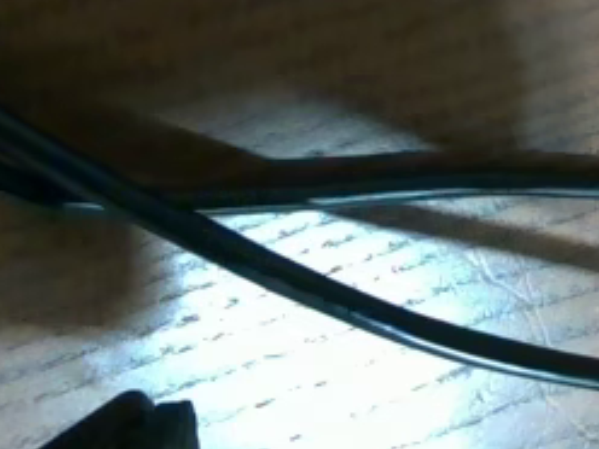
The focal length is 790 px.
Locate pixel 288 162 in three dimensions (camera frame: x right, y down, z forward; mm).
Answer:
(-1, -8, 108)

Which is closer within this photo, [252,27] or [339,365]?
[252,27]

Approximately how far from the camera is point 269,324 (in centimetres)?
11.9

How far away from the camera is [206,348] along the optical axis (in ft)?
0.39

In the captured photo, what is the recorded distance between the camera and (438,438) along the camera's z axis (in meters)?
0.13

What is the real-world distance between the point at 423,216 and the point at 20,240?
0.05 m

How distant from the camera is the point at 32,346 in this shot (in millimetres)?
114

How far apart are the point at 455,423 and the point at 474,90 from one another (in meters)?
0.06

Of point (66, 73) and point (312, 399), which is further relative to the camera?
point (312, 399)

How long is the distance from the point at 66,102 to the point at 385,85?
40mm

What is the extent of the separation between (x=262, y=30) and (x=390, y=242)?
3.6 centimetres

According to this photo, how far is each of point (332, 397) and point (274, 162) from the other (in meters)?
0.04

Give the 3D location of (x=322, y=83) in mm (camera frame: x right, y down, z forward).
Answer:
(3, -19, 104)

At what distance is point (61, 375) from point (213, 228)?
0.03 metres

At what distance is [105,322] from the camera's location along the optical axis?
114 millimetres

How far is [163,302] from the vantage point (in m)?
0.11

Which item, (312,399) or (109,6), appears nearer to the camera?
(109,6)

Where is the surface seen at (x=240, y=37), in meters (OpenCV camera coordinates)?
(-0.007, -0.024, 0.100)

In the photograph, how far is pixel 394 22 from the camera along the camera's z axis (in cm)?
10.2

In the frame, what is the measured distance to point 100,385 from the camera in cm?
11.8

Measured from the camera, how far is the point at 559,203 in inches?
4.65
